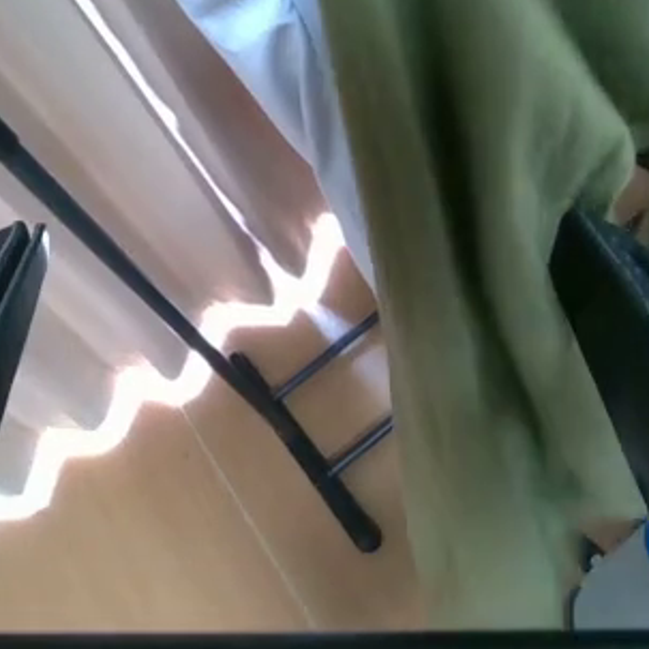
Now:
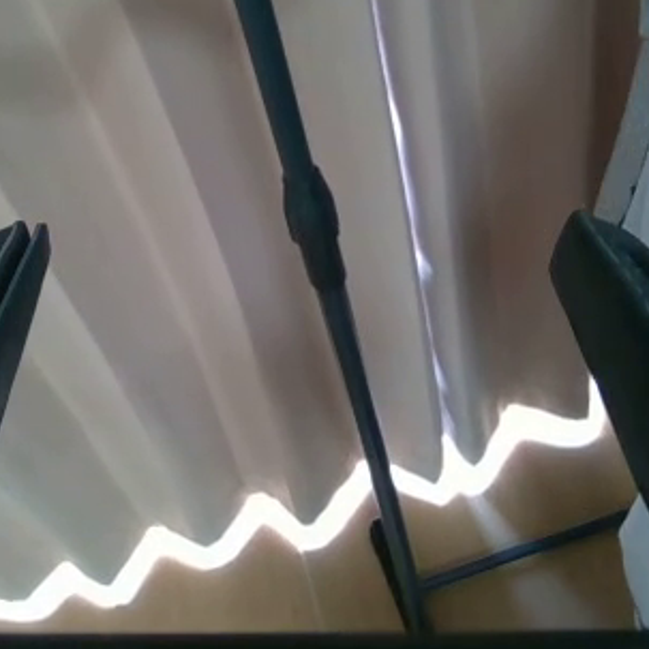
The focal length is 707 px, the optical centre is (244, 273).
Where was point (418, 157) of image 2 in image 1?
[111, 17]
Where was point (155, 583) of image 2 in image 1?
[64, 478]
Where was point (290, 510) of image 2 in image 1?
[156, 373]
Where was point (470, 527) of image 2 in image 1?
[312, 332]
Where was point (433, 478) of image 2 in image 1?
[270, 302]
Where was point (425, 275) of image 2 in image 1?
[172, 122]
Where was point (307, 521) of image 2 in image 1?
[174, 377]
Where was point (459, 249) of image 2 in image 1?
[193, 91]
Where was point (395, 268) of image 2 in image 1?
[141, 127]
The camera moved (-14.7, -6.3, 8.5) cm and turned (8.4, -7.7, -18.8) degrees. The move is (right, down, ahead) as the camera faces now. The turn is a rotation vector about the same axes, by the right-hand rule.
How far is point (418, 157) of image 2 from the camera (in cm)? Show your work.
In image 1: (111, 17)
Lens distortion: small
With the camera's turn undone = (111, 17) rotated by (-8.4, 7.7, 18.8) degrees = (278, 117)
Parallax in x = 278 − 418 = -140 px
Pixels from centre = 278 − 244 = 34 px
Depth = (focal length × move right − pixels from centre × move ahead) / parallax = (707 × (-14.7) − 34 × 8.5) / (-140) = (-10392.9 − 289) / (-140) = -10681.9 / (-140) = 76.3 cm
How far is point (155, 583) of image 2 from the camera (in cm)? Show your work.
In image 1: (64, 478)
Lens distortion: small
With the camera's turn undone = (64, 478) rotated by (-8.4, 7.7, 18.8) degrees = (81, 529)
Parallax in x = 81 − 155 = -74 px
Pixels from centre = 81 − 244 = -163 px
Depth = (focal length × move right − pixels from centre × move ahead) / parallax = (707 × (-14.7) − (-163) × 8.5) / (-74) = (-10392.9 − (-1385.5)) / (-74) = -9007.4 / (-74) = 121.7 cm
